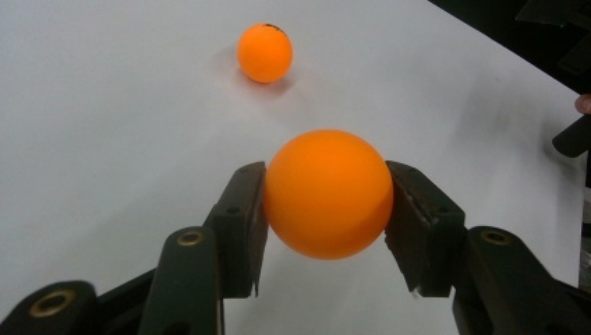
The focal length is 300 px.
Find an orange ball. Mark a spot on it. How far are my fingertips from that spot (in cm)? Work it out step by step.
Where the fingertips would meet: at (321, 187), depth: about 11.4 cm
Orange ball: at (329, 187), depth: about 7.0 cm
Ahead = object depth - fingertip depth = 7.0 - 11.4 = -4.4 cm
Right of the fingertips: about -0.2 cm
Down from the fingertips: about -0.3 cm
Straight-line distance = sqrt(ahead^2 + right^2 + down^2) = sqrt((-4.4)^2 + (-0.2)^2 + (-0.3)^2) = 4.4 cm
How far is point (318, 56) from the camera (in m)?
0.269
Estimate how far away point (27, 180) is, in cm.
14.9
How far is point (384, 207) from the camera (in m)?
0.075
